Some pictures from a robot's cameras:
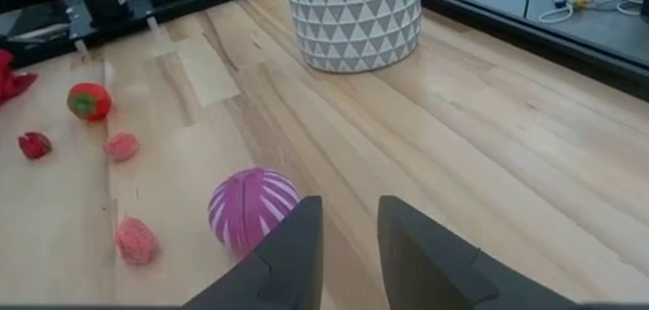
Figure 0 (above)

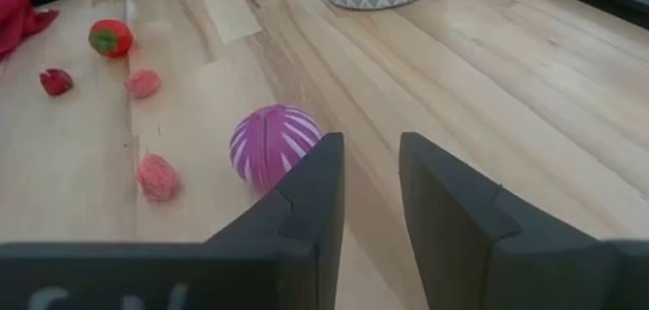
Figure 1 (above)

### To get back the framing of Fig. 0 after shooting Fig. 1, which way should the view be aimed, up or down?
Up

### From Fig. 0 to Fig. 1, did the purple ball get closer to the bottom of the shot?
No

